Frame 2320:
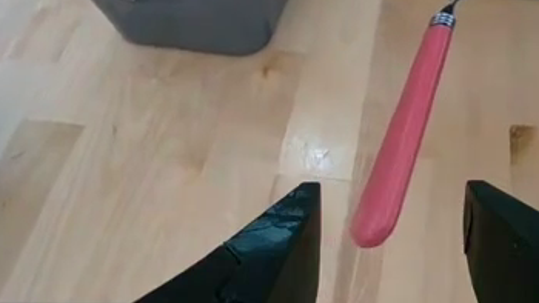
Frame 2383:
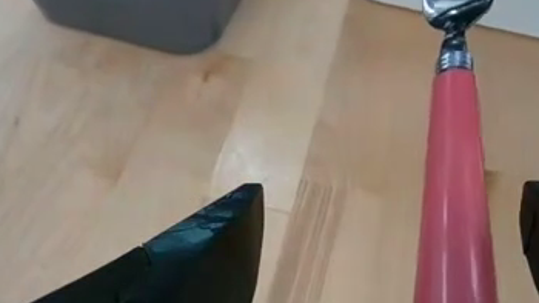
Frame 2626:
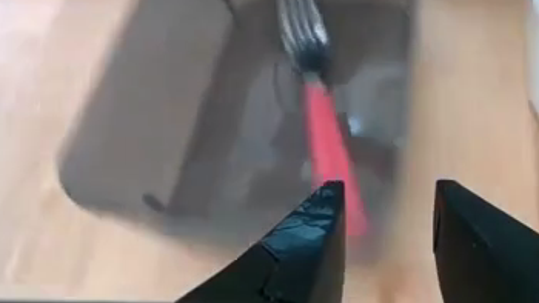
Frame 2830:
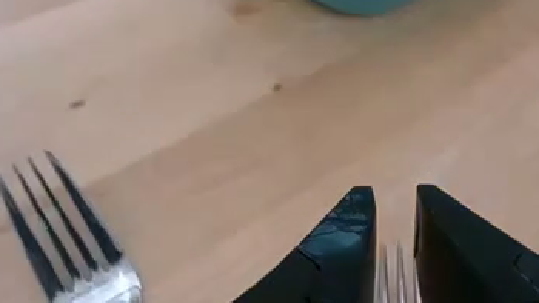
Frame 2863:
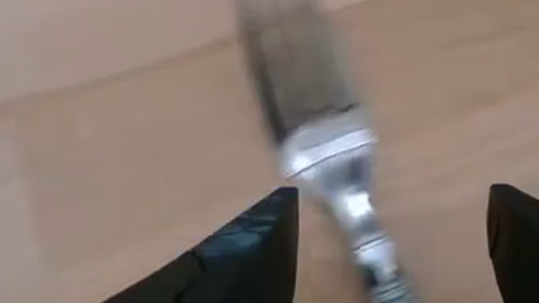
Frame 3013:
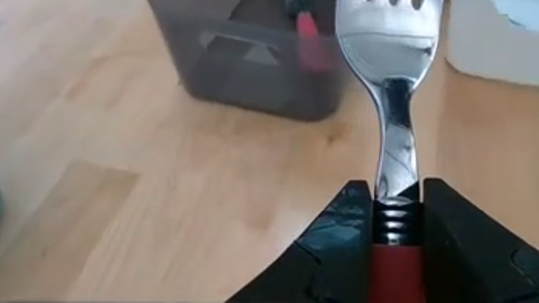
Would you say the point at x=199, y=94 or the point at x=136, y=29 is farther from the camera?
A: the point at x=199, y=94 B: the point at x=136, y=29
B
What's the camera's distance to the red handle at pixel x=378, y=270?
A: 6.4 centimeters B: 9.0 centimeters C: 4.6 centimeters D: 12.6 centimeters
B
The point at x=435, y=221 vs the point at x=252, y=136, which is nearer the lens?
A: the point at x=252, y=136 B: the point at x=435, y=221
B
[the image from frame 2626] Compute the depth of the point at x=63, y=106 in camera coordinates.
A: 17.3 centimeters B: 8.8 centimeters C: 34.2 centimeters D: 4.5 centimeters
C
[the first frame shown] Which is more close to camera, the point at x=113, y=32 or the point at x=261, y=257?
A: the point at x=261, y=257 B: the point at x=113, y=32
A
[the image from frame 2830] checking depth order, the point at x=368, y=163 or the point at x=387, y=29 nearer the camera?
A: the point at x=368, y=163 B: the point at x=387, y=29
A
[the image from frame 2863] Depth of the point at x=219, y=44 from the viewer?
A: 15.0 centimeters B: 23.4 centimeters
A
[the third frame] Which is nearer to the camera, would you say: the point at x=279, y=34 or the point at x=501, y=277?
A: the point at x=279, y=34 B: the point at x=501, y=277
B
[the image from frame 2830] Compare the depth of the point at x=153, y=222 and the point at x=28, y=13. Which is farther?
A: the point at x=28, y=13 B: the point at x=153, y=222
A
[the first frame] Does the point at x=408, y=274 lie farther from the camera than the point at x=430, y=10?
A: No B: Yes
A
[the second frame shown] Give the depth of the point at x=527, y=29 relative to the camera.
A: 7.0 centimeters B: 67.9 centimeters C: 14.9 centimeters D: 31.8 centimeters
D
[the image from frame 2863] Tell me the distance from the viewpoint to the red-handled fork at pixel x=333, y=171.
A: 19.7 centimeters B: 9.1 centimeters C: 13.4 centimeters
C
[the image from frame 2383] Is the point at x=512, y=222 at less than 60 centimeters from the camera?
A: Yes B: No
A
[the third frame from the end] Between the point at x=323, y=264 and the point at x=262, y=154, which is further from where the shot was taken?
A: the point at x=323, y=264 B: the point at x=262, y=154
B
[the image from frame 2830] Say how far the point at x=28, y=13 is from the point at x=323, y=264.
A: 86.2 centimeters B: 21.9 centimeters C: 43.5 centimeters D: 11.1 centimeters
B
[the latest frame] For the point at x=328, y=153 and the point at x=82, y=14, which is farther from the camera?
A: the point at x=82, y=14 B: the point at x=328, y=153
A
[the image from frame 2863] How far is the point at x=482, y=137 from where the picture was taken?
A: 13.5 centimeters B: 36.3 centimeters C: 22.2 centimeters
A
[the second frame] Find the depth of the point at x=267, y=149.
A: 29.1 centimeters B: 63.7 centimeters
A
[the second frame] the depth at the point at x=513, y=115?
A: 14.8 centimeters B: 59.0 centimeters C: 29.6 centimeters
C
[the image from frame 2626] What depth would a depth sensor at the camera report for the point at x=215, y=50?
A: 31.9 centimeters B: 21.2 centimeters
A
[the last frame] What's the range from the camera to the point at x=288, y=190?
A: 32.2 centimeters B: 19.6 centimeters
A
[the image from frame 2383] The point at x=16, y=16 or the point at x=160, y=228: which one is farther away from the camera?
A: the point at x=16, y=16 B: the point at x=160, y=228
A
